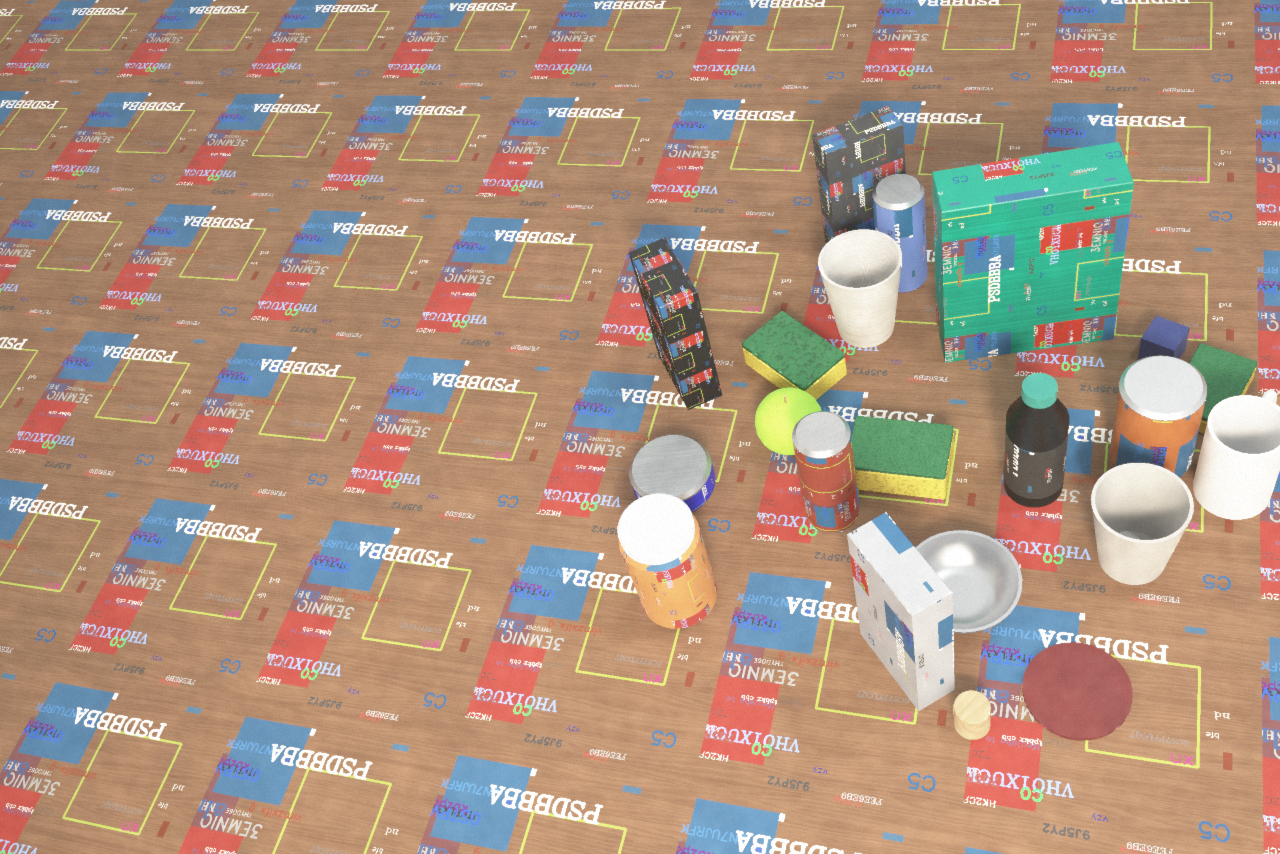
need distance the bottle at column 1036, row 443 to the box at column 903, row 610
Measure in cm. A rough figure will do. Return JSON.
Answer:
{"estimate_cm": 24}
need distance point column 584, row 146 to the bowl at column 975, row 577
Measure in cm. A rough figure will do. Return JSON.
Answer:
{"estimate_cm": 80}
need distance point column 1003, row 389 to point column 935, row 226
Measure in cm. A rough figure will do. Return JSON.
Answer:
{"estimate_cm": 19}
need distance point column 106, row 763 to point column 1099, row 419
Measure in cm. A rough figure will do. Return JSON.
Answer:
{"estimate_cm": 103}
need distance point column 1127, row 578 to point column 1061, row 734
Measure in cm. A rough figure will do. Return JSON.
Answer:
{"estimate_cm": 16}
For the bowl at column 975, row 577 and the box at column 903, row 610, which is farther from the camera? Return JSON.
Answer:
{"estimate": "bowl"}
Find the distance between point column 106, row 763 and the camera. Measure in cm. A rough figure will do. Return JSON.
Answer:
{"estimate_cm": 128}
